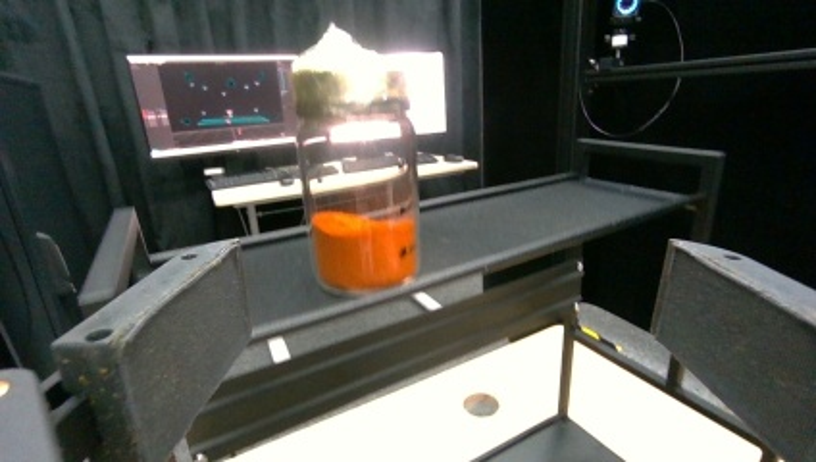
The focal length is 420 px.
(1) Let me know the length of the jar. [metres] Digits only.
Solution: 0.083
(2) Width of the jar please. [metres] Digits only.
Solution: 0.055
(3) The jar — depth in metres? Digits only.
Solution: 0.180
